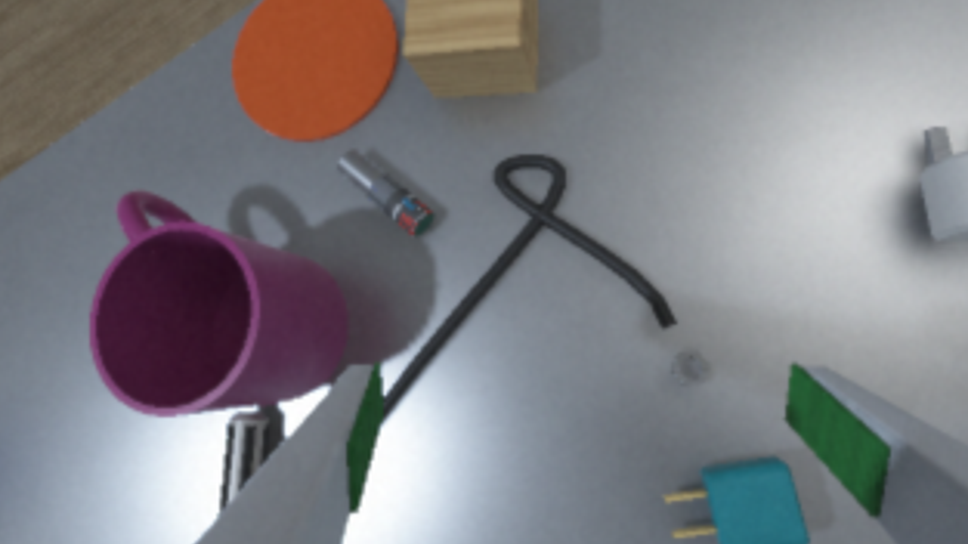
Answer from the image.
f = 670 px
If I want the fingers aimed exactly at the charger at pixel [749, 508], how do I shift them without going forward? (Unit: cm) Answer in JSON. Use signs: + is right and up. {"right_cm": 6.9, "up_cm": -6.9}
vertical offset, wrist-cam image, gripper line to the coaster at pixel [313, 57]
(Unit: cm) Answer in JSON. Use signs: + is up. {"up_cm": 8.8}
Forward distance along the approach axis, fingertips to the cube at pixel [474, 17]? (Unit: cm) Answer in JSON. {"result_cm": 12.0}
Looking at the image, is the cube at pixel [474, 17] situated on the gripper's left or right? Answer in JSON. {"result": "left"}
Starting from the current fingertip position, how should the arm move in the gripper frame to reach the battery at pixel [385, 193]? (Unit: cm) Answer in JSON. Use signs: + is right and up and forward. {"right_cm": -6.8, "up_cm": 2.8, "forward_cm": 13.5}
